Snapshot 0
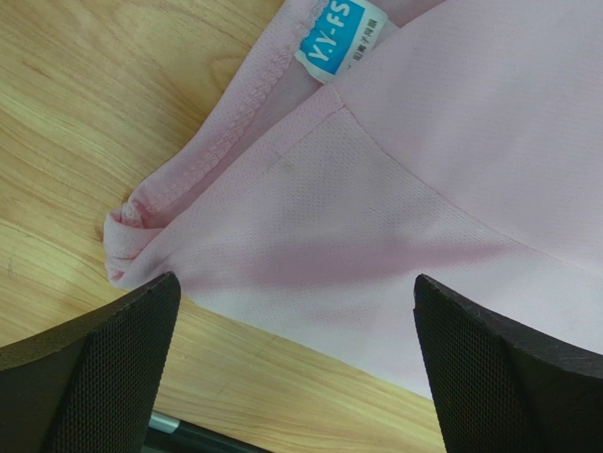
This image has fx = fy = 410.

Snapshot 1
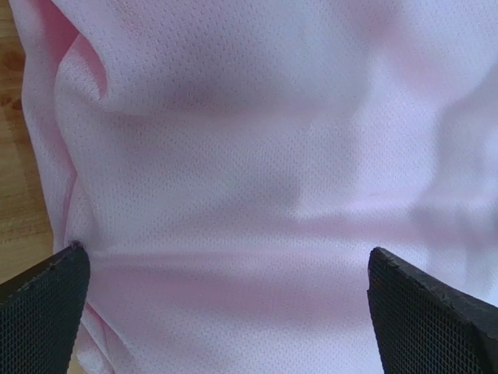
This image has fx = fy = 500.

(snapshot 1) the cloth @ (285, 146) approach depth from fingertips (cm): 2.8
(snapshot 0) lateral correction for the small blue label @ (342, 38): right
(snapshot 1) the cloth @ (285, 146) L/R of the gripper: right
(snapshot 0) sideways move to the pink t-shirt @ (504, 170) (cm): right 7.9
